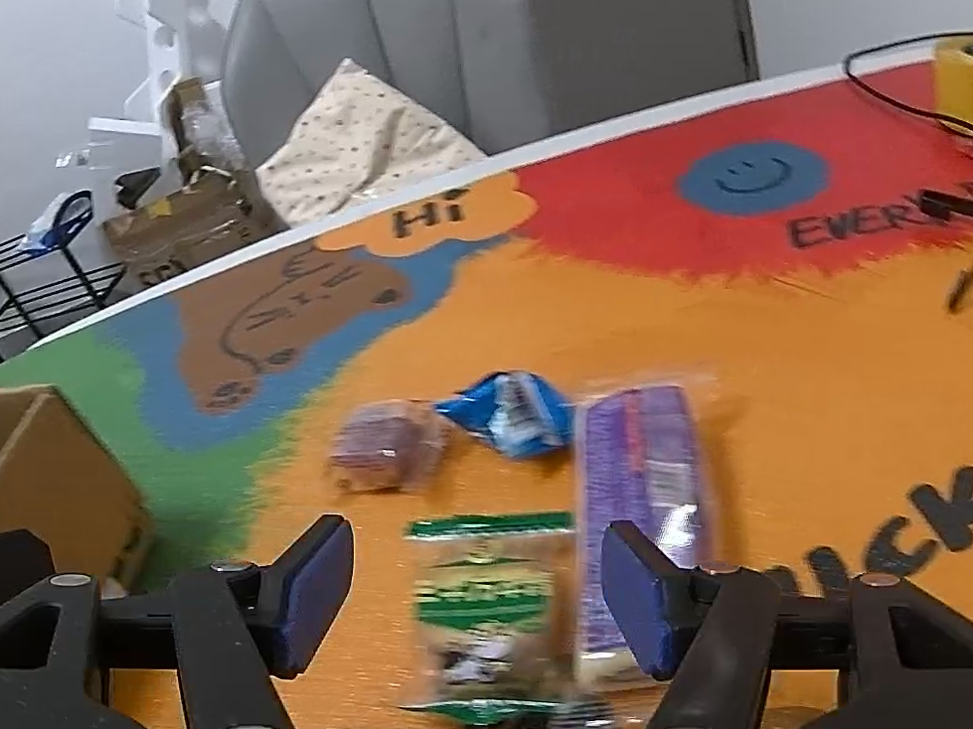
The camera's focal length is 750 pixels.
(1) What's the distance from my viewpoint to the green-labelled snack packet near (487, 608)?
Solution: around 23.9cm
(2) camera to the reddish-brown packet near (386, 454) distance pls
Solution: around 30.9cm
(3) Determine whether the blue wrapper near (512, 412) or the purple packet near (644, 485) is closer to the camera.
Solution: the purple packet
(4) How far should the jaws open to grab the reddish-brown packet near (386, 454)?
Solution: around 5.2cm
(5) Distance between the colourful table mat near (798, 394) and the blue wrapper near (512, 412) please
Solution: around 12.2cm
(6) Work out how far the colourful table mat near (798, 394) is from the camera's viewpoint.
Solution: around 29.4cm
